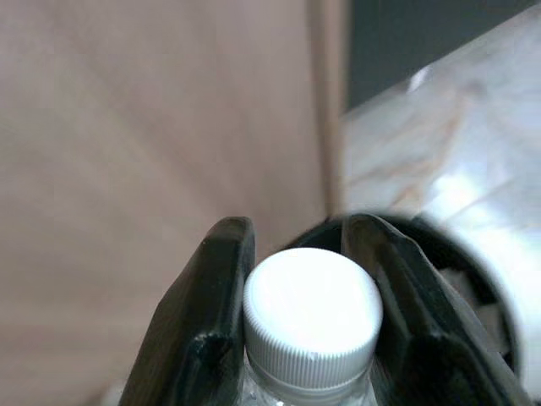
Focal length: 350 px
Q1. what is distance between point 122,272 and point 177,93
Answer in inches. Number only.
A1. 6.8

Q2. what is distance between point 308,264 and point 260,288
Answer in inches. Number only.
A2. 0.5

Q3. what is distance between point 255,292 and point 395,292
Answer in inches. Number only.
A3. 1.1

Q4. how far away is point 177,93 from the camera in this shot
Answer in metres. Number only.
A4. 0.173

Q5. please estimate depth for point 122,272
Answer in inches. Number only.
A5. 11.0

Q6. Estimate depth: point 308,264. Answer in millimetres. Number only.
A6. 75

